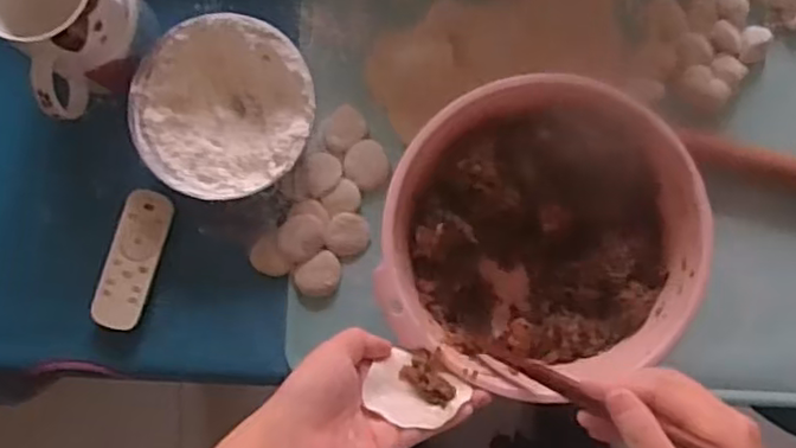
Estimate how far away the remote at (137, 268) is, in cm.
58.5
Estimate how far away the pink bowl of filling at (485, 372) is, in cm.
54.2
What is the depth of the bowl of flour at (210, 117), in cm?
57.8
